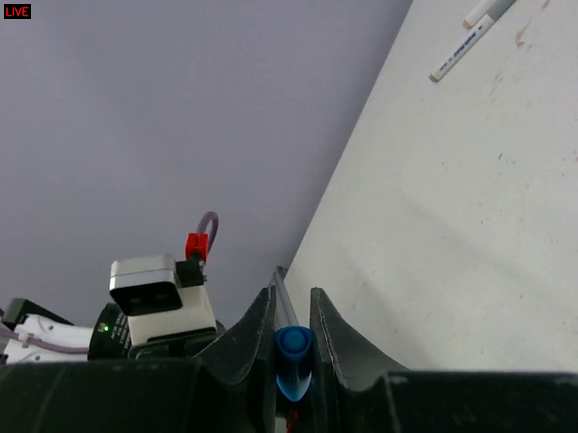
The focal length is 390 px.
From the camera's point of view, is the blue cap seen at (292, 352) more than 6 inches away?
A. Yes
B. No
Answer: B
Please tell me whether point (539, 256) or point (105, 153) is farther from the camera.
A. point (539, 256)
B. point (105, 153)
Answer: B
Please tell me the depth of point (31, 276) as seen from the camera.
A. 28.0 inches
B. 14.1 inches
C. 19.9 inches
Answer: A
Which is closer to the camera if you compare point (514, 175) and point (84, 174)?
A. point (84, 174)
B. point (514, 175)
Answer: B
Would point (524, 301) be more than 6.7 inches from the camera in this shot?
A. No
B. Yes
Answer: B
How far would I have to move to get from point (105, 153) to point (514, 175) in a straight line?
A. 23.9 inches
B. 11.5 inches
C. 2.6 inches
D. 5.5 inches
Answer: A
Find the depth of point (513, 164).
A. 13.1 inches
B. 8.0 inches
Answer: A
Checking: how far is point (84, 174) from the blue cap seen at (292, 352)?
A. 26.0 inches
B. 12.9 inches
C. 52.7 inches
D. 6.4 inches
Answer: A
